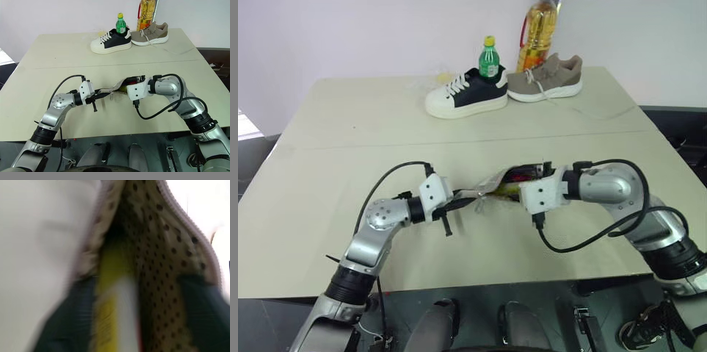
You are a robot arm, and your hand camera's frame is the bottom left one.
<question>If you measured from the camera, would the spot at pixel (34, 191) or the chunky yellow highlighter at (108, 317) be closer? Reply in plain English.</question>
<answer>Out of the spot at pixel (34, 191) and the chunky yellow highlighter at (108, 317), closest to the camera is the chunky yellow highlighter at (108, 317).</answer>
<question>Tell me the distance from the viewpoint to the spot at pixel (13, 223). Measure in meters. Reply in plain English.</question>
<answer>From the viewpoint of this photo, the spot at pixel (13, 223) is 0.137m away.</answer>
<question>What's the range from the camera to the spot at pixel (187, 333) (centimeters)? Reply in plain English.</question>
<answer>The z-distance from the camera to the spot at pixel (187, 333) is 9.3cm.</answer>
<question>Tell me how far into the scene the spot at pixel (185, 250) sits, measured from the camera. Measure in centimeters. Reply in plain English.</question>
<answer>Looking through the camera, the spot at pixel (185, 250) is about 9.2cm away.</answer>
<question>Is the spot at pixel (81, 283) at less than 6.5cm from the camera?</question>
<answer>No</answer>
